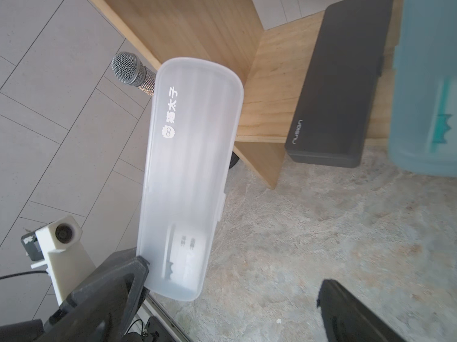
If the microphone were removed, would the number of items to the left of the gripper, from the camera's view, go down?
yes
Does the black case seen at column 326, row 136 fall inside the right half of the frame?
yes
